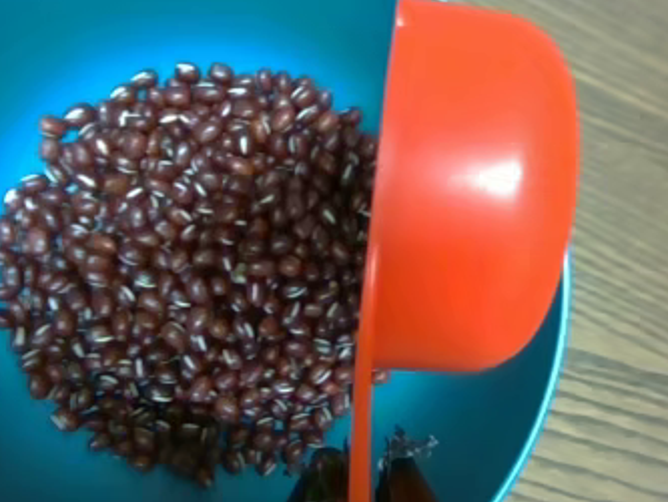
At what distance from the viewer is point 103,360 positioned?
185mm

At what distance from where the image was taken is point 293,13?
177 mm

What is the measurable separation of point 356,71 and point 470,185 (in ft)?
0.354

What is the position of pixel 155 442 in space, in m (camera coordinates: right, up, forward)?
(-0.051, -0.055, 0.190)

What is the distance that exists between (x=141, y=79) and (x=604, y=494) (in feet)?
0.754

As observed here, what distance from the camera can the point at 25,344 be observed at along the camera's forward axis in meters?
0.183

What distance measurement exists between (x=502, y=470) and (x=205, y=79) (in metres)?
0.136

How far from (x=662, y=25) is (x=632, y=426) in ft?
0.569

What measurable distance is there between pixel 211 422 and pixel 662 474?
0.618 ft

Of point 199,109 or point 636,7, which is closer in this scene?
point 199,109

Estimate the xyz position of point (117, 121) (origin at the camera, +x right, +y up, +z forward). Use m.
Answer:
(-0.061, 0.037, 0.189)

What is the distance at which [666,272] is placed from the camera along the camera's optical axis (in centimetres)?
26.6

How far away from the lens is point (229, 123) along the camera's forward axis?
0.191 meters

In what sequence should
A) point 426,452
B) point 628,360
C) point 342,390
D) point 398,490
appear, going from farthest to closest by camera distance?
1. point 628,360
2. point 342,390
3. point 426,452
4. point 398,490

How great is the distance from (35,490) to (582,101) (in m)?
0.239

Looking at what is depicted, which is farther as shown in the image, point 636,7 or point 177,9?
point 636,7

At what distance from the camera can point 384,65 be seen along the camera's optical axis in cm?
17.9

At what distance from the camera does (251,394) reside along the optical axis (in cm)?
19.0

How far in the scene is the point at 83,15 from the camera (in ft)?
0.553

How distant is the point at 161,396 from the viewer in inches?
7.30

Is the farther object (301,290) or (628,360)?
(628,360)

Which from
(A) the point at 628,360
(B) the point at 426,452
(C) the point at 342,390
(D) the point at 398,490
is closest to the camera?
(D) the point at 398,490

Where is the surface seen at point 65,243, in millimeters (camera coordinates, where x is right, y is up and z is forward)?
(-74, 2, 184)
